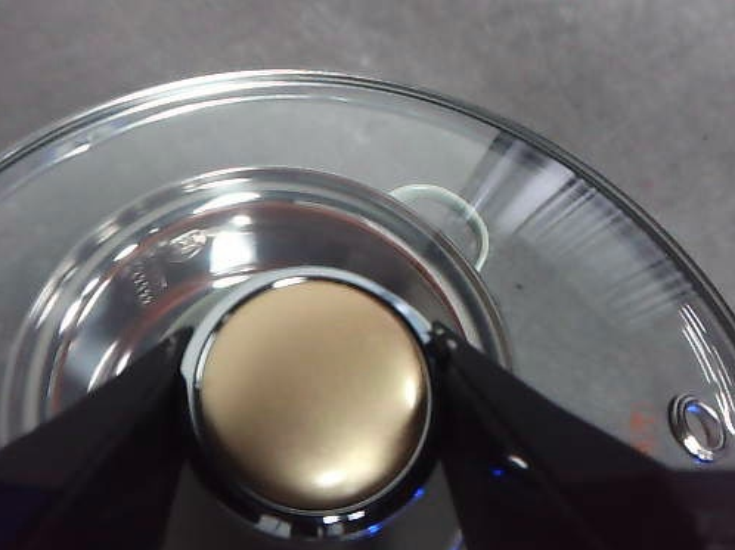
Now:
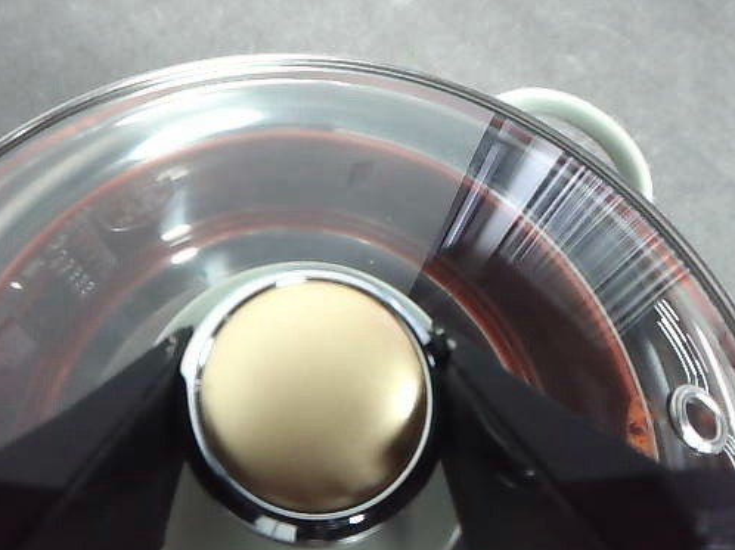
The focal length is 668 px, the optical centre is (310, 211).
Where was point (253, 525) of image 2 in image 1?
moved
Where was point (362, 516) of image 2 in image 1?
moved
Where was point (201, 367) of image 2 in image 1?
moved
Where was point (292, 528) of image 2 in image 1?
moved
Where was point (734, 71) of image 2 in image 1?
hidden
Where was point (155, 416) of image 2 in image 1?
on the gripper
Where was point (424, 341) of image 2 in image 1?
on the gripper
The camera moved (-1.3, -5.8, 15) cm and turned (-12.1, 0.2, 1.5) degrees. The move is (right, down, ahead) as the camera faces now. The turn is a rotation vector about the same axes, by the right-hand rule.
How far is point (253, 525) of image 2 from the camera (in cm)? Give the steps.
Match in image 1: it moved, so can't triangulate
Depth ≈ 10.0 cm
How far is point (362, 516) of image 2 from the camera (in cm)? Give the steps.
Match in image 1: it moved, so can't triangulate
Depth ≈ 9.8 cm
